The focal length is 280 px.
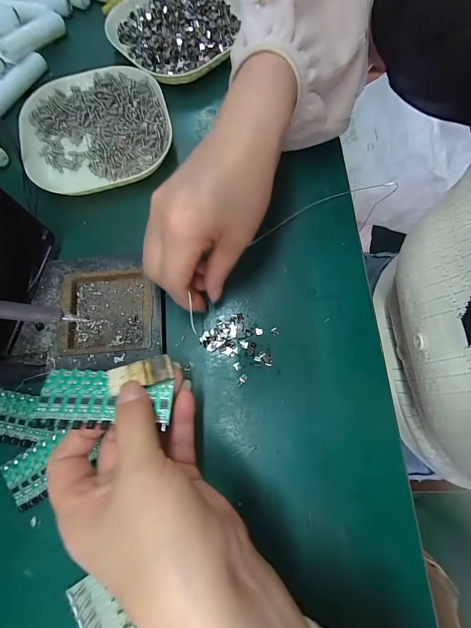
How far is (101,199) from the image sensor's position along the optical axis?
0.26 metres

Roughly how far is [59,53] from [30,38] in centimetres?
2.8

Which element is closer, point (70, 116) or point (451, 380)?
point (451, 380)

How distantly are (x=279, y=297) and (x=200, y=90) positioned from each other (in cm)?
25.6

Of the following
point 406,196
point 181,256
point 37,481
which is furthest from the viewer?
point 406,196

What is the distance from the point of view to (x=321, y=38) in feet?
0.63

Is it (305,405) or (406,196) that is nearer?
(305,405)

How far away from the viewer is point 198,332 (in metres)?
0.23

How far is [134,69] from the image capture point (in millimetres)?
286

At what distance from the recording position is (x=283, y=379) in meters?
0.22

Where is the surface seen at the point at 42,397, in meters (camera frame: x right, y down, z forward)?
(-0.119, 0.051, 0.171)

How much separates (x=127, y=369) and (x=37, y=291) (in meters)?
0.13

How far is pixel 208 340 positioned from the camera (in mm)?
227

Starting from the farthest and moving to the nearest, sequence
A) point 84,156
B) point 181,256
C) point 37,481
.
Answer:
point 84,156 > point 37,481 > point 181,256

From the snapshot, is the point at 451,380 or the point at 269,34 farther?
the point at 451,380

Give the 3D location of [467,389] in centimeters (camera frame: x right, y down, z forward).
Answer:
(16.7, 5.4, 19.8)

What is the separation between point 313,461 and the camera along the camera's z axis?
0.675ft

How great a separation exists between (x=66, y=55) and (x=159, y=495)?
45.6 centimetres

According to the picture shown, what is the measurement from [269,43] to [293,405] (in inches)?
10.04

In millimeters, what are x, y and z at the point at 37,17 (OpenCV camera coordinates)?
(-225, -335, 313)

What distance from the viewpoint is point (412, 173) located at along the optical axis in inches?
21.49

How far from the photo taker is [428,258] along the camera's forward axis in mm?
233

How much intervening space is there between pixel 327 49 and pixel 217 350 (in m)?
0.23
